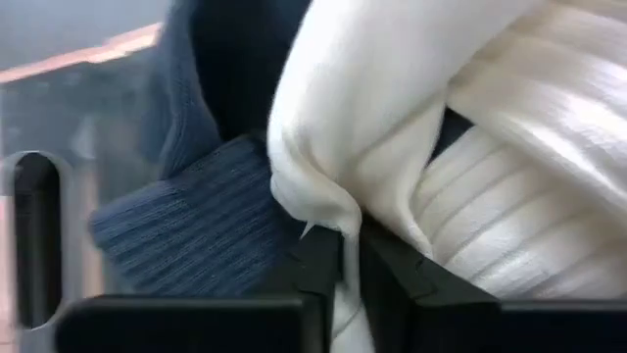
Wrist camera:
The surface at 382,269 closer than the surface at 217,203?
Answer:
yes
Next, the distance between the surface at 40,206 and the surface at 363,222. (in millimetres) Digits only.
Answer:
162
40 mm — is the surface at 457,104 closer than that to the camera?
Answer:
no
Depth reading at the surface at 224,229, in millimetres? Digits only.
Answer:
110
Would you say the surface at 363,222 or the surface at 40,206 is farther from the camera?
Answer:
surface at 40,206
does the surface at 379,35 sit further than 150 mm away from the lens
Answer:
no
